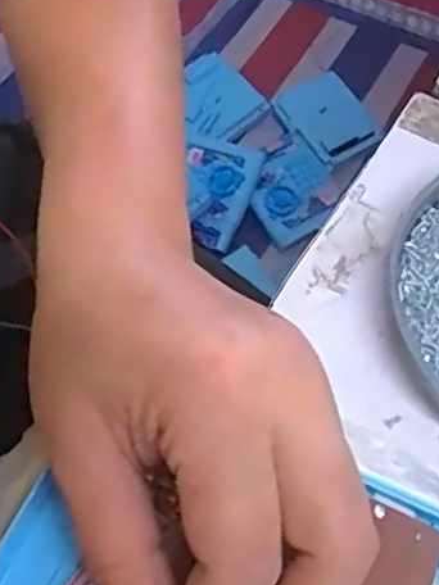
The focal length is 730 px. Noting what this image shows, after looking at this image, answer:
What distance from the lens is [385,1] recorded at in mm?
1219

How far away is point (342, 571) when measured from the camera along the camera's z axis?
187 mm

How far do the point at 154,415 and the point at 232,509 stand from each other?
30mm

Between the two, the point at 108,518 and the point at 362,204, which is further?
the point at 362,204

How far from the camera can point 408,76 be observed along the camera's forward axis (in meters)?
1.319

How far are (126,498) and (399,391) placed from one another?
0.130m

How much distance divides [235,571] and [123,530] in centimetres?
3.4

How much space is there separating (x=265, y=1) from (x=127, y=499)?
1.328 metres

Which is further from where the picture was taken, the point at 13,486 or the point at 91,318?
the point at 13,486

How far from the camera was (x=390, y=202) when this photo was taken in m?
0.330

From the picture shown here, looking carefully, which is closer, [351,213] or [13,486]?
[13,486]

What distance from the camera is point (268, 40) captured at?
1415 mm

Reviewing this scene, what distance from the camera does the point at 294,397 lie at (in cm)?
19.5

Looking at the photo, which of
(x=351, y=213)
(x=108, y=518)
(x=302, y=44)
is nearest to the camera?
(x=108, y=518)

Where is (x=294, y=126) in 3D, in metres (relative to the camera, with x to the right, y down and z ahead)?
(0.120, -0.267, 1.138)

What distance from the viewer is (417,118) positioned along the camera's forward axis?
352mm

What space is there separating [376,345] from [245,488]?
0.444 feet

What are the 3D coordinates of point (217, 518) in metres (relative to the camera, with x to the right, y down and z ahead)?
(0.000, 0.051, 0.178)

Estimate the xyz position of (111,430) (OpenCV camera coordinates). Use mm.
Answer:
(-28, 35, 204)

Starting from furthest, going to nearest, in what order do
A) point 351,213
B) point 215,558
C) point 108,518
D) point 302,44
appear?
point 302,44, point 351,213, point 108,518, point 215,558

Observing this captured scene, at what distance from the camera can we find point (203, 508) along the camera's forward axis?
0.179 meters

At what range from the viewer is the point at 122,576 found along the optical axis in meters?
0.196
